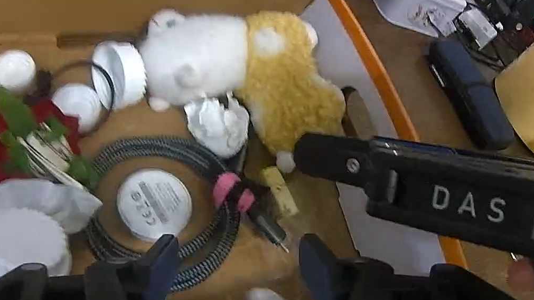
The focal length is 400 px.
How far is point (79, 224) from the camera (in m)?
0.176
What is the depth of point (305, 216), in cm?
24.7
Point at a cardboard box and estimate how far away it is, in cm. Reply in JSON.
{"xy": [53, 11], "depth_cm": 22.5}
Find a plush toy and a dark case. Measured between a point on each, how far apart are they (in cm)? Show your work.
Plush toy: at (259, 56), depth: about 23.6 cm
Dark case: at (473, 96), depth: about 35.6 cm
Offset across the image: about 23.1 cm
Depth offset = 35.6 - 23.6 = 12.0 cm
Total distance = sqrt(offset across the image^2 + depth offset^2) = sqrt(23.1^2 + 12.0^2) = 26.0 cm
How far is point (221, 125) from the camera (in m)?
0.233
